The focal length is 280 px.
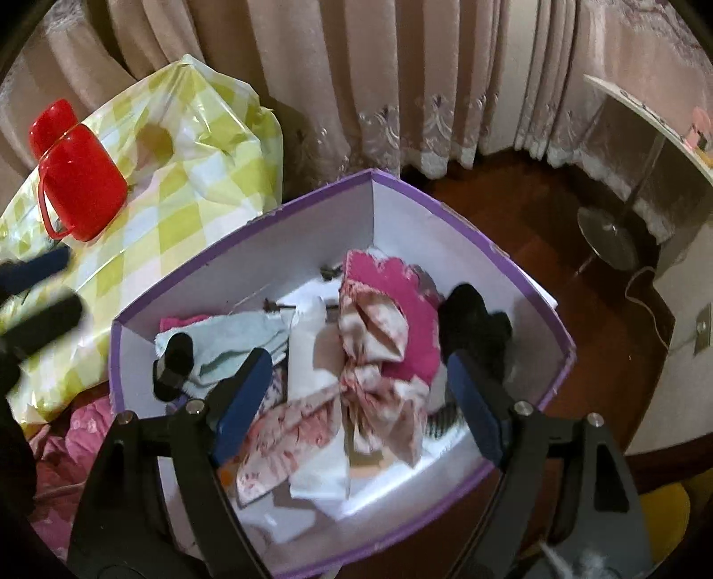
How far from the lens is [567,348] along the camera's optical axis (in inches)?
6.03

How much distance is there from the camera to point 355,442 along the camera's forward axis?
16.2 centimetres

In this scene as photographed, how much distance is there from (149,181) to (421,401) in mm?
466

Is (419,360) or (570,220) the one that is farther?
(570,220)

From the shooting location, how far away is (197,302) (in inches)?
9.40

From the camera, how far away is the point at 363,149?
85.0 cm

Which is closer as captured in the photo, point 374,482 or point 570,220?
point 374,482

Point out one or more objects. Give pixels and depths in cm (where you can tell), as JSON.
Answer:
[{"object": "red mug", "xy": [85, 183]}, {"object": "purple-rimmed box", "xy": [312, 201], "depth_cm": 24.0}]

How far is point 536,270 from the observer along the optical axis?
90.6cm

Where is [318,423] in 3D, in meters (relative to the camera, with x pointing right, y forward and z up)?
(-0.028, 0.166, -0.096)

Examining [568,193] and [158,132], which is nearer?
[158,132]

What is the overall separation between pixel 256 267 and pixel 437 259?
181 mm

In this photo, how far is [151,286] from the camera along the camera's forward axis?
0.19 m

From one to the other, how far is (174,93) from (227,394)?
1.452 ft

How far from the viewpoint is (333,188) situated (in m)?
0.24

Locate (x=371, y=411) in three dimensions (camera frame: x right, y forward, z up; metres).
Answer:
(0.008, 0.162, -0.084)

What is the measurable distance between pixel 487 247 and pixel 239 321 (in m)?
0.23

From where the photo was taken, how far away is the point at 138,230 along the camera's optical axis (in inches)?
10.07
